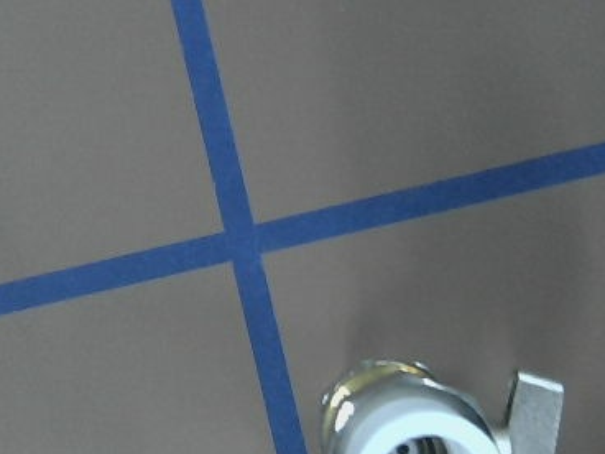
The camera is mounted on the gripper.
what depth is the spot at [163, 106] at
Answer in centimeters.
Around 25.5 centimetres
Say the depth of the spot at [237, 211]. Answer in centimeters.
Around 25.4 centimetres
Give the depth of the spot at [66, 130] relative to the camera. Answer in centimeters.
Around 25.4 centimetres
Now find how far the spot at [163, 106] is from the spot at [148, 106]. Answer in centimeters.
Around 0.5 centimetres
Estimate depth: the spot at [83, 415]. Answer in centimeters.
Around 25.0 centimetres
